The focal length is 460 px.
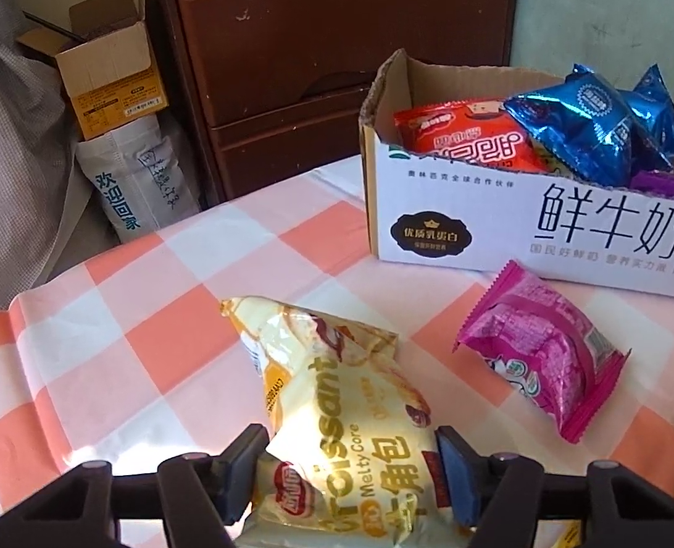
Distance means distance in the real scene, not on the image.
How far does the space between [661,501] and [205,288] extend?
0.243 metres

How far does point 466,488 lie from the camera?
0.103 m

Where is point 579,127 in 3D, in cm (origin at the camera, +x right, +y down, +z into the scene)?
(12.7, -8.1, 21.3)

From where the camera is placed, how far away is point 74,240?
0.607 metres

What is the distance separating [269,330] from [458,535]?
0.090 meters

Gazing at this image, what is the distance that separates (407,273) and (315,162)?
37.4cm

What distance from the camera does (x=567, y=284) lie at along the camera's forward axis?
0.784 ft

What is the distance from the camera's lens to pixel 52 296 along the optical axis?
0.270 meters

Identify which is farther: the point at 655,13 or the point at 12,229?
the point at 12,229

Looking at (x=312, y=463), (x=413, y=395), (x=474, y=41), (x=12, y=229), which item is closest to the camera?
(x=312, y=463)

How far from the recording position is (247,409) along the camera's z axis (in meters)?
0.203

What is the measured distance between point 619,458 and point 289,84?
1.616ft

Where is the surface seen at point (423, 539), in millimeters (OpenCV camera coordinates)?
(23, 71, 109)

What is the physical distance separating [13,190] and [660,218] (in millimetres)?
616

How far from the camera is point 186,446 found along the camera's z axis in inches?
7.51

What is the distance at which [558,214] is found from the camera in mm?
210

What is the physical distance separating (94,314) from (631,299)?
12.65 inches

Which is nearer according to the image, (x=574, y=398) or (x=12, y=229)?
(x=574, y=398)

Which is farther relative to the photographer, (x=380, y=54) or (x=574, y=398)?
(x=380, y=54)

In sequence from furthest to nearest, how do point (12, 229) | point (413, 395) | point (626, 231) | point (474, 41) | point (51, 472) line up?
point (474, 41)
point (12, 229)
point (626, 231)
point (51, 472)
point (413, 395)

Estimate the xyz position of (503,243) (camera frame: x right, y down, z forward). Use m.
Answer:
(0.087, -0.017, 0.232)

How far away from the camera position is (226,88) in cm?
47.9

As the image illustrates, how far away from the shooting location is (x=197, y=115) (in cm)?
49.6
